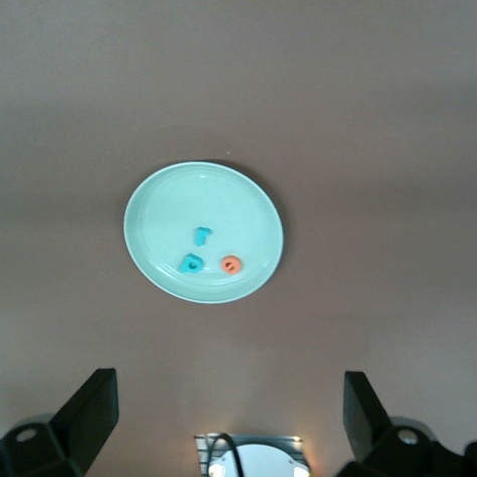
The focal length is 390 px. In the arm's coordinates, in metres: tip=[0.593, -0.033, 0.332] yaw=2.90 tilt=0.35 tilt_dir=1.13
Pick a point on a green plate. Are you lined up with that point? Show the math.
Green plate: pixel (161, 212)
Going straight down, the gripper lands at: (268, 163)
Error right in the image ≈ -0.134 m
Error up in the image ≈ -0.063 m
Image right, in the arm's axes = (cos(yaw), sin(yaw)) = (cos(2.90), sin(2.90)) = (-0.971, 0.239)
Image up, in the arm's axes = (-sin(yaw), cos(yaw)) = (-0.239, -0.971)
Move = error right * image right + error up * image up = -0.134 * (-0.971, 0.239) + (-0.063) * (-0.239, -0.971) = (0.145, 0.029) m
Goal = tip + move = (0.593, -0.033) + (0.145, 0.029) = (0.738, -0.004) m
Length of the move = sqrt(0.145^2 + 0.029^2) = 0.148 m
Lined up (within 0.02 m)? 0.148 >= 0.02, so no
